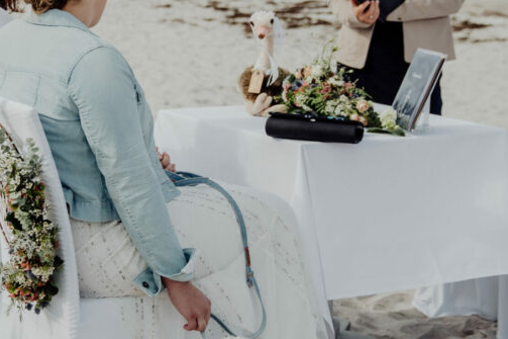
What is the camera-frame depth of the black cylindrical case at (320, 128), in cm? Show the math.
Edge pixels: (265, 124), (364, 133)
Physical span across the line of sight ≈ 31.6 cm
Apparent span = sqrt((364 - 265)^2 + (133 - 124)^2) = 99 px
Focal length ≈ 900 px
Distance from the camera = focal length * physical span / apparent span = 900 * 31.6 / 99 = 287.3 cm
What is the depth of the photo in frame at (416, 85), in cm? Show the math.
Edge pixels: (435, 51), (402, 129)
Physical span across the line of sight ≈ 29.0 cm
Apparent span = sqrt((435 - 402)^2 + (129 - 51)^2) = 85 px
Distance from the camera = focal length * physical span / apparent span = 900 * 29.0 / 85 = 307.1 cm
